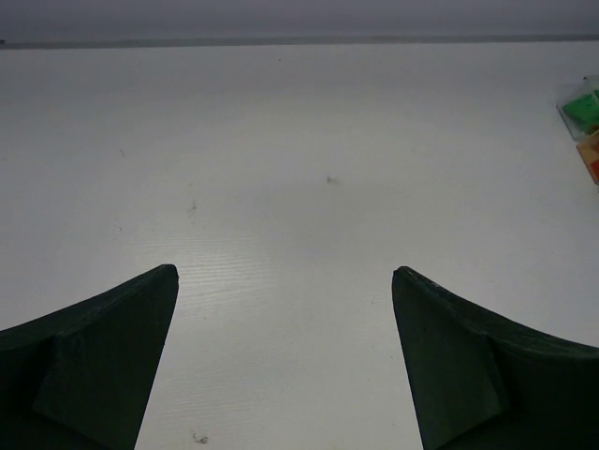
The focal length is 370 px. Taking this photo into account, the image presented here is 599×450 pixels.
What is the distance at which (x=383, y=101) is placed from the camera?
0.583 meters

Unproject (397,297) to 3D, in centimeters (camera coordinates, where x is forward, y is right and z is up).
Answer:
(14.2, 4.0, -2.6)

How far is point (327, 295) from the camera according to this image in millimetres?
462

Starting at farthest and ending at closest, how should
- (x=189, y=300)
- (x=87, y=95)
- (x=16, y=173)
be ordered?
(x=87, y=95), (x=16, y=173), (x=189, y=300)

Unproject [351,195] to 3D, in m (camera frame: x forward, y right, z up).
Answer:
(0.516, 0.079, 0.050)

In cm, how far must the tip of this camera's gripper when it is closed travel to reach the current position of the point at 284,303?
31.2

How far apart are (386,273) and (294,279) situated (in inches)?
4.77

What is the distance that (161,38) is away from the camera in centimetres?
59.2

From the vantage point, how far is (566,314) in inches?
18.99

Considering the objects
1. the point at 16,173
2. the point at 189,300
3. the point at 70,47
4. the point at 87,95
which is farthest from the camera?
the point at 70,47

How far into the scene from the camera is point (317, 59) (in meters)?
0.601

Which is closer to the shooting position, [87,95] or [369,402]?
[369,402]

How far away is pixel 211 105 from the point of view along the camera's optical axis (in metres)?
0.548

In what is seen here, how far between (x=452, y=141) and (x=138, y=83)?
0.492m

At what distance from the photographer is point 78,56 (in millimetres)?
560

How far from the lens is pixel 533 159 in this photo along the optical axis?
22.42 inches

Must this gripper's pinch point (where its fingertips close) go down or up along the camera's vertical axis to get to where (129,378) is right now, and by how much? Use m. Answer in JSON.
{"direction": "down", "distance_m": 0.027}

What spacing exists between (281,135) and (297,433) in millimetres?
391

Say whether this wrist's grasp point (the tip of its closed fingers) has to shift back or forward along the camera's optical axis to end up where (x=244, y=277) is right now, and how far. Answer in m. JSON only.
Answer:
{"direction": "forward", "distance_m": 0.311}

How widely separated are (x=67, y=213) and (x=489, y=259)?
0.565 metres

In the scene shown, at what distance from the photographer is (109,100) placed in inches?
21.07

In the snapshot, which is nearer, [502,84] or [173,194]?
[173,194]

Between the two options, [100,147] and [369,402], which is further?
[100,147]

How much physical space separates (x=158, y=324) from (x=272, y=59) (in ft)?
1.831

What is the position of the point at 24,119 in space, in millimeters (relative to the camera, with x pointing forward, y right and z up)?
(511, -383, 157)

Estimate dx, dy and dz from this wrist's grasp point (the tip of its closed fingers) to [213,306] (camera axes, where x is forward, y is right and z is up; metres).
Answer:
(0.294, -0.094, -0.074)
